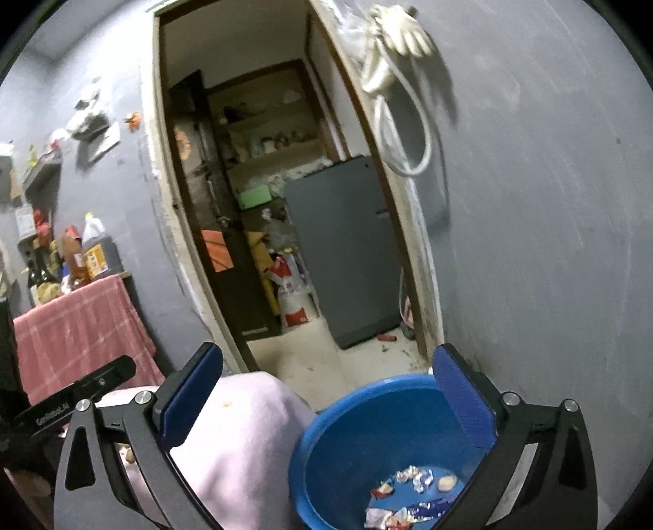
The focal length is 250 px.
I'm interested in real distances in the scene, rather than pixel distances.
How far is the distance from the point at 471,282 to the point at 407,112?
0.566m

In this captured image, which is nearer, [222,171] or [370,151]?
[370,151]

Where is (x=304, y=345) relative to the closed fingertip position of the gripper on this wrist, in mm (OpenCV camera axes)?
(-113, 390, 1279)

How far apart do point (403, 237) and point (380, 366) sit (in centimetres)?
56.9

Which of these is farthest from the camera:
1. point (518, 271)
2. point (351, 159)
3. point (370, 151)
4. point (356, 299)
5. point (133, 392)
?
point (356, 299)

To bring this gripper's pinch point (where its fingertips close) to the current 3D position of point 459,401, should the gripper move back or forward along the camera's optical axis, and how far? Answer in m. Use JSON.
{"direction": "back", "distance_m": 0.054}

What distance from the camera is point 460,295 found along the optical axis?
78.7cm

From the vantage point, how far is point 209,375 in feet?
0.293

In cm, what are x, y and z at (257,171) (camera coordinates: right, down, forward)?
(-53.1, -79.7, 184.3)

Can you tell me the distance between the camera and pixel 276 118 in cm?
177.1

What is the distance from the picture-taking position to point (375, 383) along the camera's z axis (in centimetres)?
35.9

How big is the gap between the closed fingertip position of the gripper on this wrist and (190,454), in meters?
0.225

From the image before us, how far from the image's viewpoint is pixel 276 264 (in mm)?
1663

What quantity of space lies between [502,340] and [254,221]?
1.600m

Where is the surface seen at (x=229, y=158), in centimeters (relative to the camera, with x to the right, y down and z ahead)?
(-75.5, -90.1, 175.6)

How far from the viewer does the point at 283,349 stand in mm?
1445

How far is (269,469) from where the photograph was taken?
194 millimetres

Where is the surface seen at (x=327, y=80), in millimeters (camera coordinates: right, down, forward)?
(23, -1374, 1418)

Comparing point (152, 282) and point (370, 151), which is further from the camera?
point (370, 151)

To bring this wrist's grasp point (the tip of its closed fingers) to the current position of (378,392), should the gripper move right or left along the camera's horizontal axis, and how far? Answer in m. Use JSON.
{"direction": "right", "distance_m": 0.082}

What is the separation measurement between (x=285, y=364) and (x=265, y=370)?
0.403 feet

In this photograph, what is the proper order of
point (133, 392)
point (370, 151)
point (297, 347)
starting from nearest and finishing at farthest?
point (133, 392), point (370, 151), point (297, 347)

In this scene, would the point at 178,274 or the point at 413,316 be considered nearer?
the point at 178,274

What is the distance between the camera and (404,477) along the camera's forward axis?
36.2cm

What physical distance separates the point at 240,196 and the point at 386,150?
4.590 feet

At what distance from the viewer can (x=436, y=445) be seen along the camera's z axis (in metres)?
0.338

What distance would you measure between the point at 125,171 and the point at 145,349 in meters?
0.594
